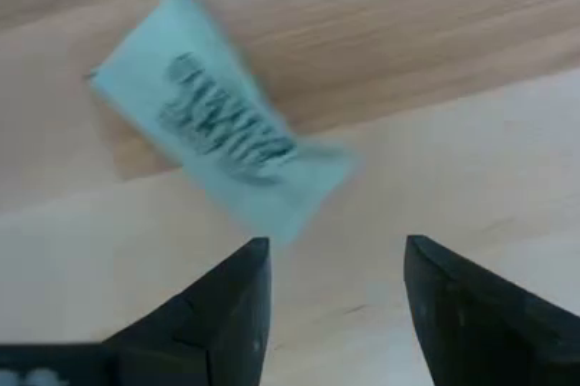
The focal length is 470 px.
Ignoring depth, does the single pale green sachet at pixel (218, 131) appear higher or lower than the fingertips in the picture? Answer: higher
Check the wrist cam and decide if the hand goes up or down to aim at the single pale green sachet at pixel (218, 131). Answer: up
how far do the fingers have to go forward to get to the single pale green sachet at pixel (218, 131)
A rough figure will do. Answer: ~0.02 m
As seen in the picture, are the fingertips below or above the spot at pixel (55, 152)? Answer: below
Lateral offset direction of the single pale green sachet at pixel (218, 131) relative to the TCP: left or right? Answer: left
